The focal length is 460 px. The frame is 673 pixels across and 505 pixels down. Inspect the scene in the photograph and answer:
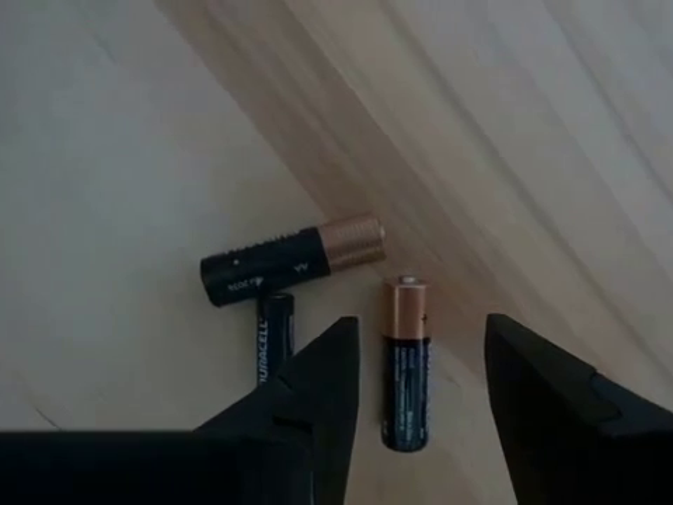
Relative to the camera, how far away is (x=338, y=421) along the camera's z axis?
0.078 metres

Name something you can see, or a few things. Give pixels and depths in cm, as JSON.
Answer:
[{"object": "battery", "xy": [404, 361], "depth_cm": 12.4}]

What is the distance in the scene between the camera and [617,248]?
0.451 ft

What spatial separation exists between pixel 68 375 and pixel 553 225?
0.485 ft

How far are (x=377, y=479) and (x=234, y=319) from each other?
6.6 cm

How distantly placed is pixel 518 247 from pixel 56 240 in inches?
5.17

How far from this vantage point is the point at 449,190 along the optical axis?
0.133 metres

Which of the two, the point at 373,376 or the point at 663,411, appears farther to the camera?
the point at 373,376

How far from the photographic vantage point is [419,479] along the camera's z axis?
0.459ft

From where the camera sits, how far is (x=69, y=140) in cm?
12.6

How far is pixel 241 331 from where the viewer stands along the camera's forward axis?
13.3 cm

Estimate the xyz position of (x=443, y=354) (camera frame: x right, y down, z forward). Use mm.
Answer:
(33, 31, 137)

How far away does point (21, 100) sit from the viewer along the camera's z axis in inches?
4.91

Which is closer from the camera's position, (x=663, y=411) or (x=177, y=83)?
(x=663, y=411)

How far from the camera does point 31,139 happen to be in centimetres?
12.6

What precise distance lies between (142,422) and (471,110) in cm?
13.2

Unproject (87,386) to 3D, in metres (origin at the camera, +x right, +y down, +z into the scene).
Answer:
(-0.070, 0.038, 0.132)

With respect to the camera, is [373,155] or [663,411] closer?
[663,411]
